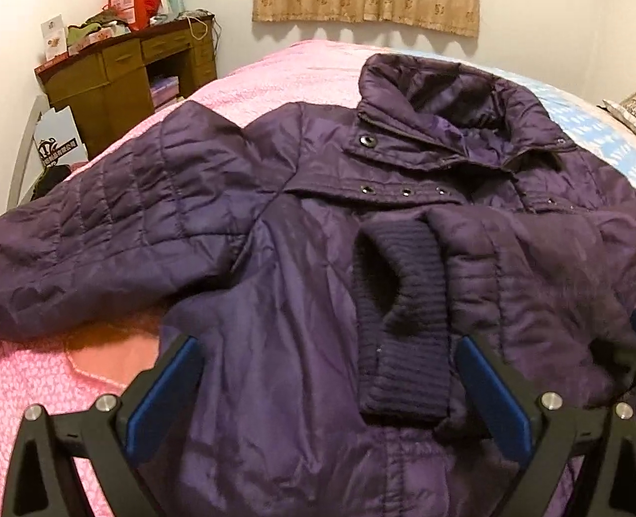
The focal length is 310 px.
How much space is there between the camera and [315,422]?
0.085 metres

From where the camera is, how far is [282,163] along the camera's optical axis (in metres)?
0.188

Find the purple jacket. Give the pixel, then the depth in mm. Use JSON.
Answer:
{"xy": [285, 220], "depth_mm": 145}

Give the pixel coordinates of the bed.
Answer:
(1,389)

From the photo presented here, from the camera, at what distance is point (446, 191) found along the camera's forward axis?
18.9 cm

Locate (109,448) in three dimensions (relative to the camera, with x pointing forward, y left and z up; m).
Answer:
(0.046, 0.047, -0.043)

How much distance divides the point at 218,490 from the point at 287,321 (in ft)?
0.216

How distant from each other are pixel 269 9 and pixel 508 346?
2.037 m

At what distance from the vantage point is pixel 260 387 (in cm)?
9.3

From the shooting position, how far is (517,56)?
1.274m

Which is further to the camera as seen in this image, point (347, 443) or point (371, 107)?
point (371, 107)

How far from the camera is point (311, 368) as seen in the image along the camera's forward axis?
0.316ft

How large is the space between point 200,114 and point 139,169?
59 millimetres

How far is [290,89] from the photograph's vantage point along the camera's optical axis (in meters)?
0.383

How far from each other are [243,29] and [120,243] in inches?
81.54

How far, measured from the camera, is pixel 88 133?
1.059m

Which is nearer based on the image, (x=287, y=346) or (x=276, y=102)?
(x=287, y=346)

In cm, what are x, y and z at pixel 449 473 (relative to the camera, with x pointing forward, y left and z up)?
(7.6, -4.3, -7.3)

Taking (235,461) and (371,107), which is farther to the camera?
(371,107)
